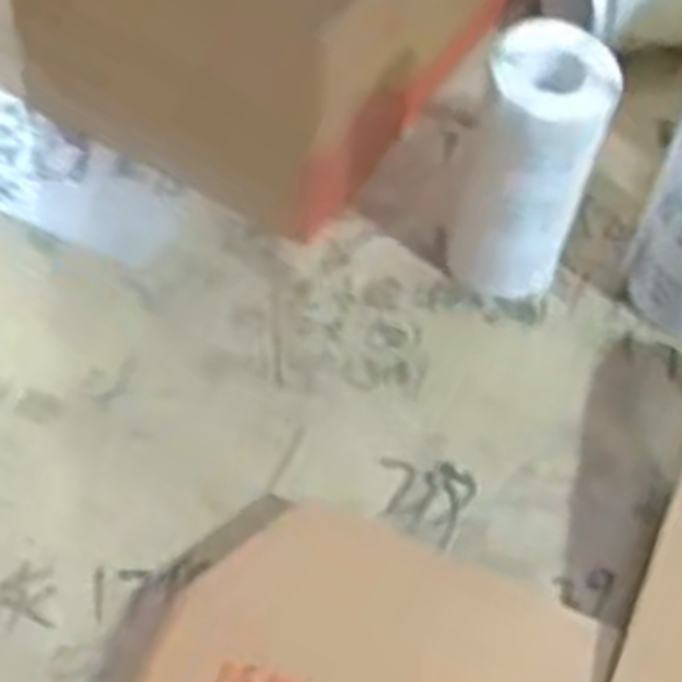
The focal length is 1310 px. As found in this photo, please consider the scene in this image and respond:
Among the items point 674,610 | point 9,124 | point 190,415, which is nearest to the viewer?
point 674,610

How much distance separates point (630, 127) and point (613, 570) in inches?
7.50

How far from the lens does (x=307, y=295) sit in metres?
0.46

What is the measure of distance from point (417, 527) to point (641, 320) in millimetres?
118

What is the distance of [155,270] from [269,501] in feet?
0.33

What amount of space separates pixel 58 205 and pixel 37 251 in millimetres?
24

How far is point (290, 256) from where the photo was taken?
47.2 cm

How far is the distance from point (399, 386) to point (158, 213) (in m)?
0.11

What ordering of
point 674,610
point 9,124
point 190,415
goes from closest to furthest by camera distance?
point 674,610 < point 190,415 < point 9,124

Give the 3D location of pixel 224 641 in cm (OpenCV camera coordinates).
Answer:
(-3.3, 8.6, 37.6)

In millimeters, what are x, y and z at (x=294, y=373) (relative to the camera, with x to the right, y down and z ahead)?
(-16, 11, 448)

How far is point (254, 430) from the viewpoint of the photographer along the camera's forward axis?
435mm

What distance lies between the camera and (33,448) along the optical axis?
42.5cm

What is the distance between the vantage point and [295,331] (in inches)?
17.91

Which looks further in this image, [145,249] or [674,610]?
[145,249]

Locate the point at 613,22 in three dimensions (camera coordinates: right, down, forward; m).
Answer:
(0.107, -0.126, 0.512)

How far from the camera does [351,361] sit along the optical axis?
45.1 centimetres

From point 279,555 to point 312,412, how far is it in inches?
2.43

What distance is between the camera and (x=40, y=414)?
0.43m

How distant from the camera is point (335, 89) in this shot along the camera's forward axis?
43.3cm

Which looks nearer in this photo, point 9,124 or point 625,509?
point 625,509

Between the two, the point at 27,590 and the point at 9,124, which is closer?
the point at 27,590

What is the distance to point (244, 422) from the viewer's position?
0.44 meters
